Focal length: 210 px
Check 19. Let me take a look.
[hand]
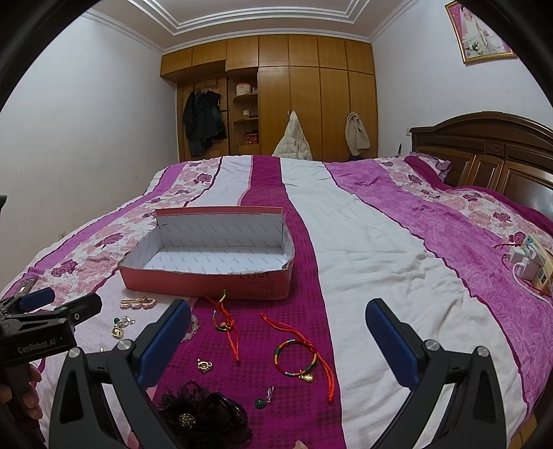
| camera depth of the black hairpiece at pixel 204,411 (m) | 0.12 |
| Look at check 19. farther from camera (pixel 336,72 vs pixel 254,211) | pixel 336,72 |
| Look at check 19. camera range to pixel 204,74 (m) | 2.35 |
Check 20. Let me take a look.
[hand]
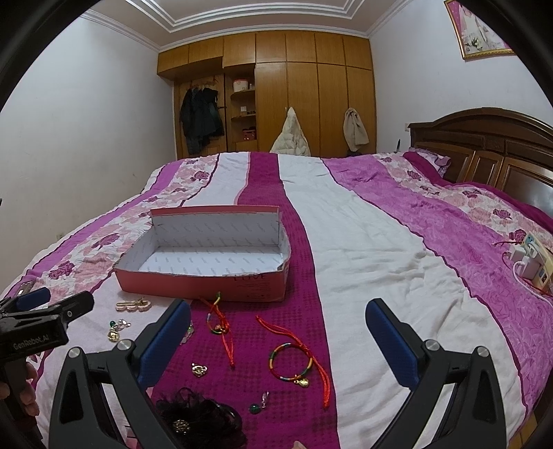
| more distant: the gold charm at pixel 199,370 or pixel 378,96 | pixel 378,96 |
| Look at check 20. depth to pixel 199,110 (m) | 2.55 |
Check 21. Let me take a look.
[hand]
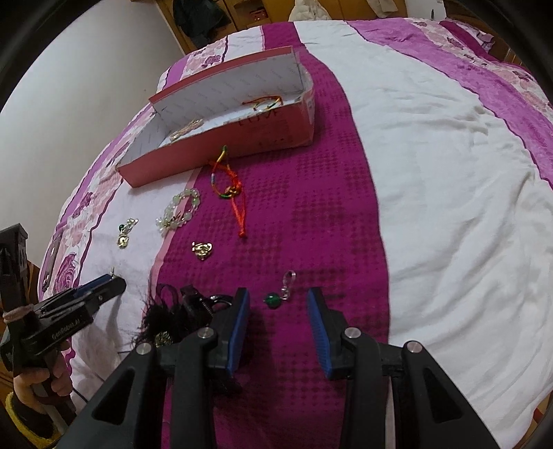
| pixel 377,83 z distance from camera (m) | 0.23 |
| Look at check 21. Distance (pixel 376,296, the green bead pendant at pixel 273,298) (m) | 0.06 |
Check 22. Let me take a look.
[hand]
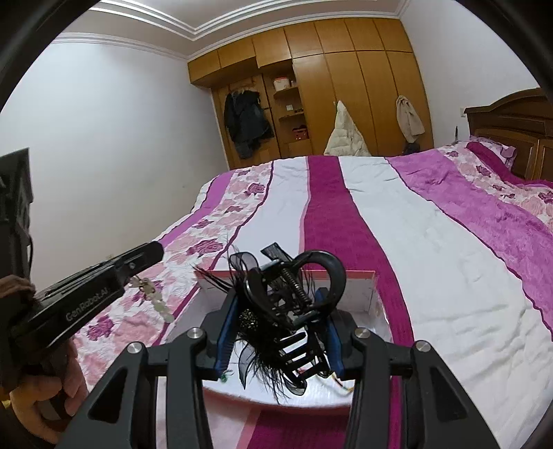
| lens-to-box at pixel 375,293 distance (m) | 0.25 |
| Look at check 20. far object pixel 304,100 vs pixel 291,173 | pixel 304,100 |
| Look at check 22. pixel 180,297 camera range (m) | 0.39 |
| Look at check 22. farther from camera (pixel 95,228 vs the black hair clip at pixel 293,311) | pixel 95,228 |
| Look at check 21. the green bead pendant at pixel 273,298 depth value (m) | 0.13 |
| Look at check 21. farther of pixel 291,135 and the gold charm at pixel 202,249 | pixel 291,135 |
